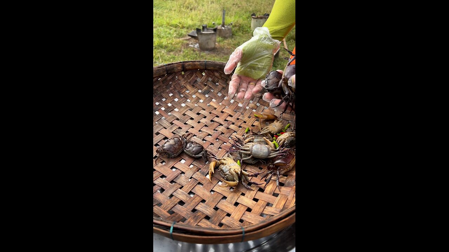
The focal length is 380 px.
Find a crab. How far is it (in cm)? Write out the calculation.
Location: (230, 172)
Edge pixels: (208, 156), (261, 184)
Apparent size = √((261 - 208)² + (184 - 156)²) = 60 px
Actual size ≈ 13.4 cm
Distance from the camera = focal length · actual size / apparent size = 380 · 13.4 / 60 = 84.9 cm
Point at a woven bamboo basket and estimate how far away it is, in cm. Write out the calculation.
Location: (189, 175)
Edge pixels: (181, 62), (236, 240)
Apparent size = √((236 - 181)² + (240 - 62)²) = 186 px
Actual size ≈ 43.9 cm
Distance from the camera = focal length · actual size / apparent size = 380 · 43.9 / 186 = 89.7 cm
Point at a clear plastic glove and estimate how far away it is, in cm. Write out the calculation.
Location: (251, 64)
Edge pixels: (235, 99), (268, 30)
Apparent size = √((268 - 235)² + (99 - 30)²) = 76 px
Actual size ≈ 19.2 cm
Distance from the camera = focal length · actual size / apparent size = 380 · 19.2 / 76 = 96.0 cm
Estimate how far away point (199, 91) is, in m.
1.106
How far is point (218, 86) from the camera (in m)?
1.119
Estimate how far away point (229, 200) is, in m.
0.822
